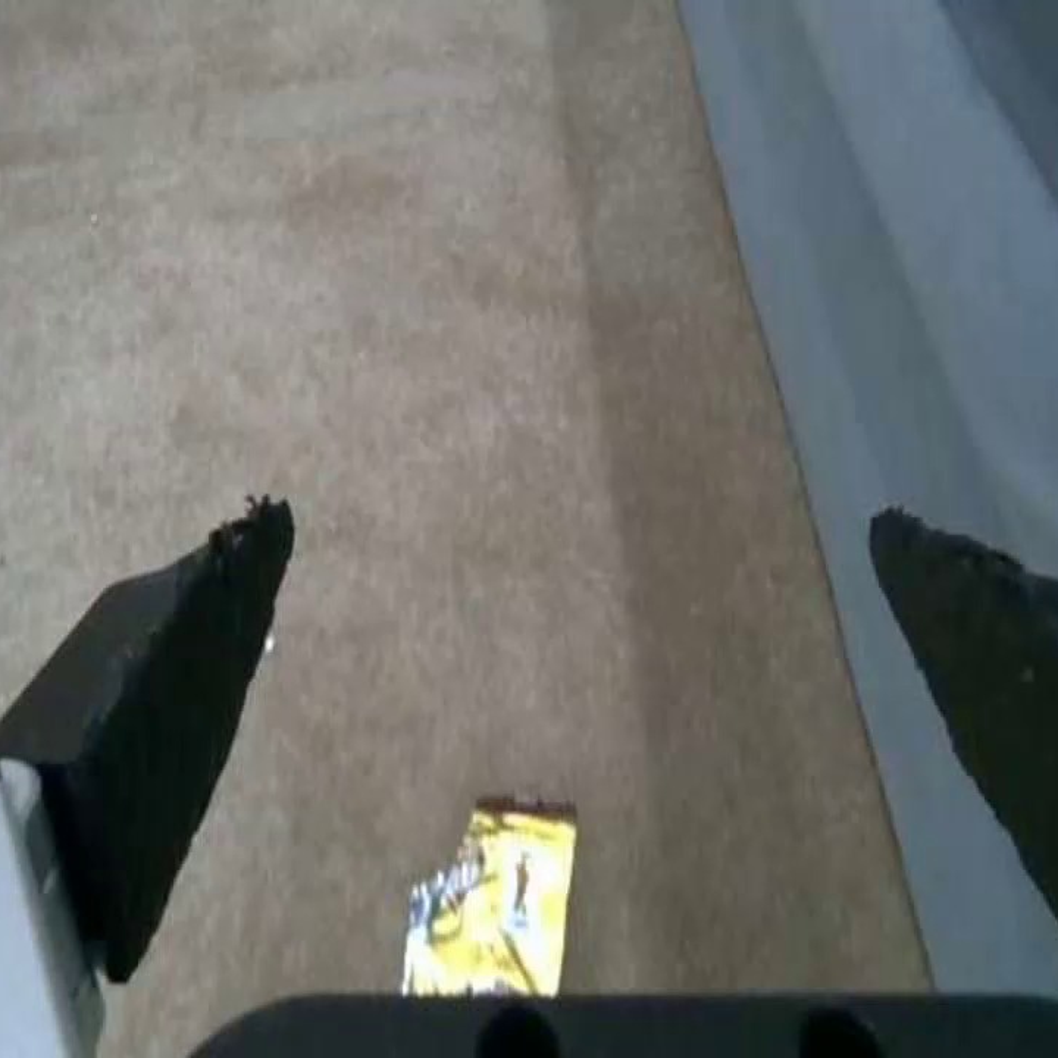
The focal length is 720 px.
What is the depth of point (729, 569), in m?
0.431
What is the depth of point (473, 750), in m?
0.393
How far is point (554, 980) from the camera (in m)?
0.321
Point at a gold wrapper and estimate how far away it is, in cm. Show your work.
Location: (495, 897)
Edges: (411, 892), (567, 908)
Size in the image = sqrt((567 - 411)^2 + (908 - 892)^2) = 157 px
Physical size ≈ 7.4 cm
Distance = focal length * physical size / size in the image = 720 * 7.4 / 157 = 33.9 cm
